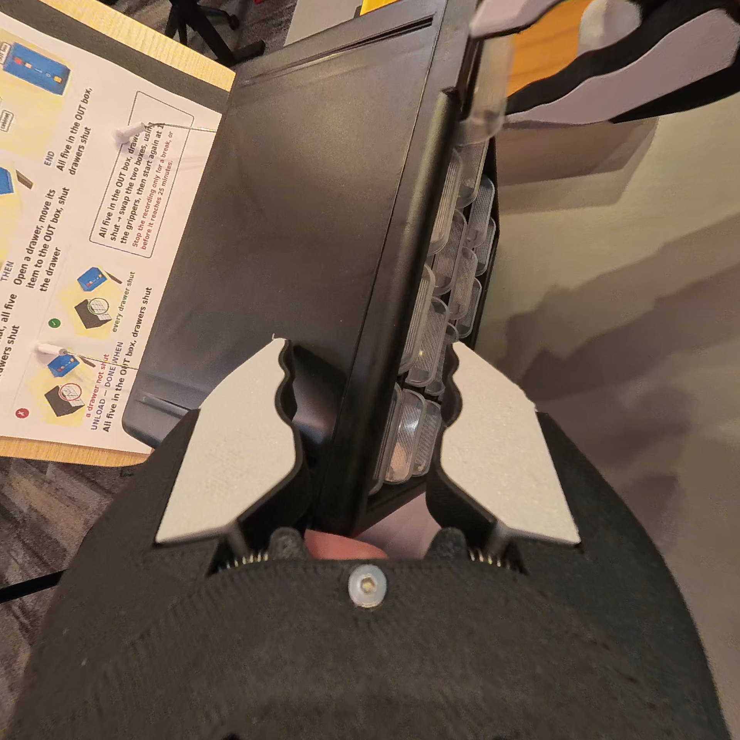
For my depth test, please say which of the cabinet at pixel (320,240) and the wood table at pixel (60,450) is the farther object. the wood table
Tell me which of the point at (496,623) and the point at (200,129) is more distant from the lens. the point at (200,129)
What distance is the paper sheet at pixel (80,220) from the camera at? about 22.6 cm
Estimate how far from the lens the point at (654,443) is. about 24.9 cm
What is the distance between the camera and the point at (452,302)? about 23.3 cm
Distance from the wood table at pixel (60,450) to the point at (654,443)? about 44.3 cm
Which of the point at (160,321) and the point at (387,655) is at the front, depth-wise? the point at (387,655)
